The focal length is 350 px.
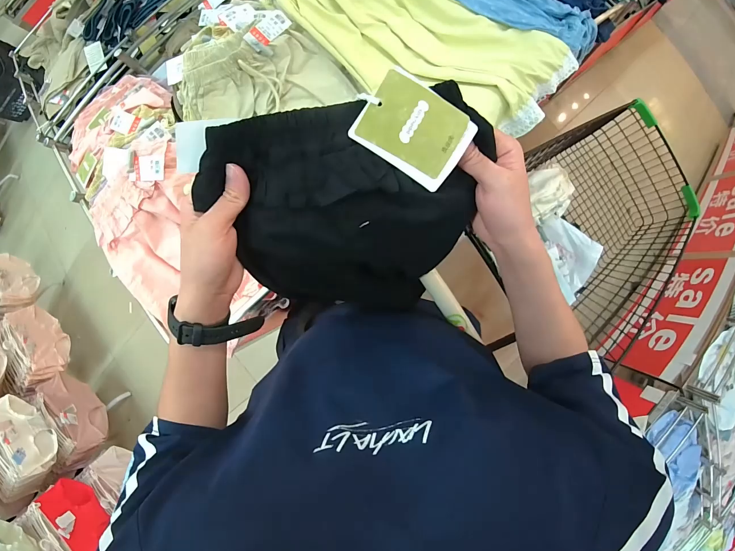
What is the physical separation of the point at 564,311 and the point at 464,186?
0.182 m

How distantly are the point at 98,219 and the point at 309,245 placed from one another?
539 millimetres

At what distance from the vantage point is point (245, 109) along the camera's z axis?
1.948 feet

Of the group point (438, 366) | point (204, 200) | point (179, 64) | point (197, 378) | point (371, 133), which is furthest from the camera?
point (179, 64)

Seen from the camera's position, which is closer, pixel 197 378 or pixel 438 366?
pixel 197 378

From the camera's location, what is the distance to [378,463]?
0.710 ft

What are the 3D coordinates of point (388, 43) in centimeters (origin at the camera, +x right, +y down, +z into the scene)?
(6.0, -47.2, 60.2)

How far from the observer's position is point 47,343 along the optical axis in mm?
1082

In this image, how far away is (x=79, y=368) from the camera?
157.6 centimetres

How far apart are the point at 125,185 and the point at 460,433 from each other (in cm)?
65.2

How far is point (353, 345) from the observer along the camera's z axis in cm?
39.7

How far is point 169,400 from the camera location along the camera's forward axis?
0.307m

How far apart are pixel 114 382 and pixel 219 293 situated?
1.855 meters

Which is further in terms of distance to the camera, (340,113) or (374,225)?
(374,225)

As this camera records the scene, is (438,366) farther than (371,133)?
Yes

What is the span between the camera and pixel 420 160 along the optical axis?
237 millimetres

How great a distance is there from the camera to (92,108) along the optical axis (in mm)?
614

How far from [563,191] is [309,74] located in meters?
0.737

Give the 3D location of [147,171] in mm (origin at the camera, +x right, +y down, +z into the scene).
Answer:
(-386, -197, 520)

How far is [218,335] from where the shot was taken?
0.294 metres

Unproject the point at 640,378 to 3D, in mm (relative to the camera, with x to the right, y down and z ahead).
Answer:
(1493, 492, 1389)

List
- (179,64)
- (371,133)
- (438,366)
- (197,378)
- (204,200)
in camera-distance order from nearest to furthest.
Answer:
1. (371,133)
2. (204,200)
3. (197,378)
4. (438,366)
5. (179,64)

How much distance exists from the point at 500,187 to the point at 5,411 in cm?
148.4
